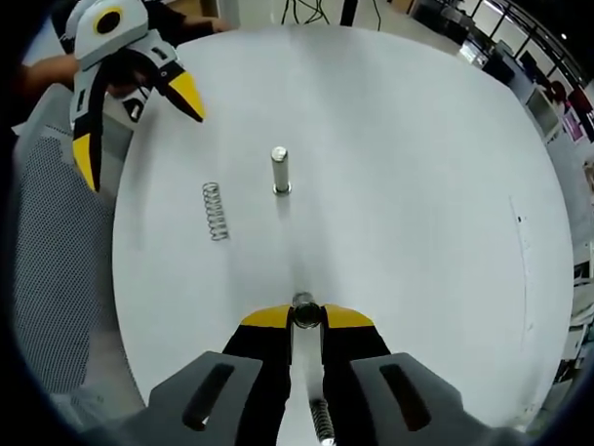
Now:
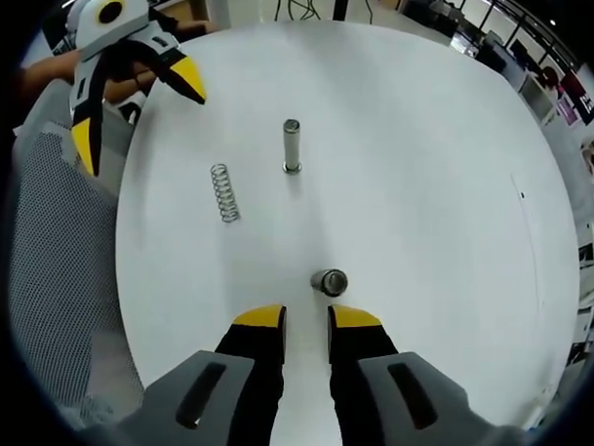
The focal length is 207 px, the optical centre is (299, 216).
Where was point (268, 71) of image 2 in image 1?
[268, 80]
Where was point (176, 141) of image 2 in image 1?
[173, 150]
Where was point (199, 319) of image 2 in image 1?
[190, 325]
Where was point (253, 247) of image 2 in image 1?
[241, 263]
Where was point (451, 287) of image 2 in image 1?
[431, 310]
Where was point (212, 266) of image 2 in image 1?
[203, 278]
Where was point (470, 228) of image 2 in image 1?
[458, 253]
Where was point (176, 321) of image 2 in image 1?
[169, 325]
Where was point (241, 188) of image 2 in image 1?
[231, 207]
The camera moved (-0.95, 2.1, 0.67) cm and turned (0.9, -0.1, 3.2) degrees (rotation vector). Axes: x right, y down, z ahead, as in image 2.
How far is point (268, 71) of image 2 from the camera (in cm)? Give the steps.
Match in image 1: (268, 80)
Lens distortion: too large to triangulate
Depth by eye ~ 23.2 cm
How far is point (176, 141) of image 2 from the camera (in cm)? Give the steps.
Match in image 1: (173, 150)
Lens distortion: too large to triangulate
Depth by eye ~ 19.3 cm
